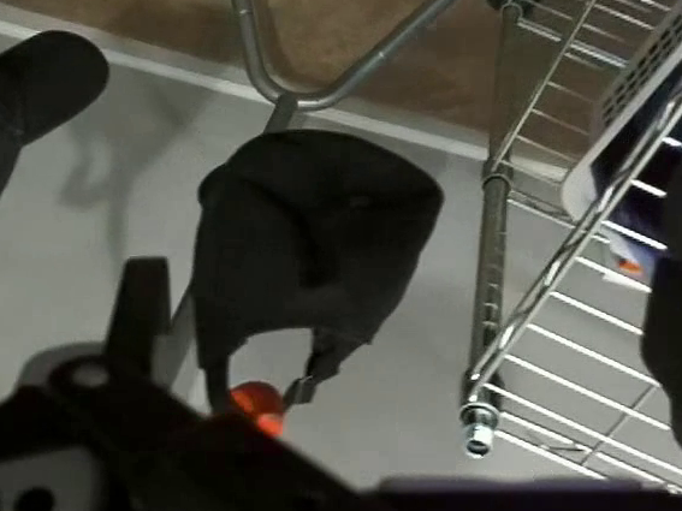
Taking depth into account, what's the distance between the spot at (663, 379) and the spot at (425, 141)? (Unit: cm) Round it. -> roughly 141 centimetres
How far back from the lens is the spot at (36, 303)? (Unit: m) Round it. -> roughly 1.05 metres
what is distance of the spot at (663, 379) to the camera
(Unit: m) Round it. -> roughly 0.16 metres
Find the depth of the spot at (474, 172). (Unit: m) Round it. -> roughly 1.51 metres
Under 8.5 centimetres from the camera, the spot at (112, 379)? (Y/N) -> N
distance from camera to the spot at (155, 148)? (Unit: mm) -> roughly 1368 millimetres
